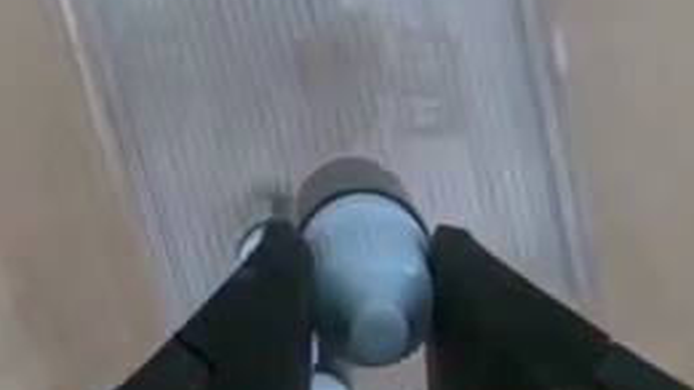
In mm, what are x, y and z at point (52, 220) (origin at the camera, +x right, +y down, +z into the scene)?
(-83, 7, 239)

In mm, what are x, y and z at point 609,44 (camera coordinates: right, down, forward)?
(71, -41, 236)

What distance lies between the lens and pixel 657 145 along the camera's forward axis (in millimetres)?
242

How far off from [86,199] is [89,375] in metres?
0.052

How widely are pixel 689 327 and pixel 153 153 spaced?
0.159m

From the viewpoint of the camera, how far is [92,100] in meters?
0.232

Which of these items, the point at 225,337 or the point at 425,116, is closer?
the point at 225,337

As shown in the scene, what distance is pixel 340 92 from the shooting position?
0.236m

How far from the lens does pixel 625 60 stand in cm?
23.7

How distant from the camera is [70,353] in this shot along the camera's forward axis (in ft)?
0.815

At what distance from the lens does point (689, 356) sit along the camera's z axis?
25.8 centimetres

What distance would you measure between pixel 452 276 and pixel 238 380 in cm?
3.1

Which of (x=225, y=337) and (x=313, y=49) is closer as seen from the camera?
(x=225, y=337)

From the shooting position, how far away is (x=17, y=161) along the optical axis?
9.24 inches

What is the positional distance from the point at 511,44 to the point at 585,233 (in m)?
0.058

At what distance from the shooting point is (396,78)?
0.237m

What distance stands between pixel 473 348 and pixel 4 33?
18.6 cm

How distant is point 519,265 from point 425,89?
0.058m

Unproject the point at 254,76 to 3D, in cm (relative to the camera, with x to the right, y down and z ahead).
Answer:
(-2.5, -3.3, 23.4)

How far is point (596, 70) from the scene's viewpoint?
0.782 feet
